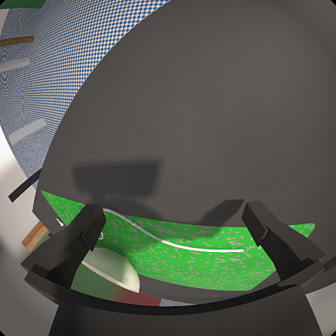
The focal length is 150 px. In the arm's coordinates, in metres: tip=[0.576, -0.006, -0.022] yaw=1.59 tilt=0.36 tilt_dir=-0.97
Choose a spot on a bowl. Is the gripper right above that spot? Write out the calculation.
Bowl: pixel (112, 268)
Where the gripper would land: (185, 186)
Error right in the image ≈ -0.104 m
Error up in the image ≈ -0.188 m
Image right, in the arm's axes = (cos(yaw), sin(yaw)) = (cos(1.59), sin(1.59)) = (-0.019, 1.000)
Image up, in the arm's axes = (-sin(yaw), cos(yaw)) = (-1.000, -0.019)
Move = error right × image right + error up × image up = -0.104 × (-0.019, 1.000) + (-0.188) × (-1.000, -0.019) = (0.190, -0.100) m
Goal = tip + move = (0.576, -0.006) + (0.190, -0.100) = (0.766, -0.106) m
Distance to move = √(0.190² + (-0.100)²) = 0.215 m
Lined up (within 0.02 m)? 0.215 ≥ 0.02, so no
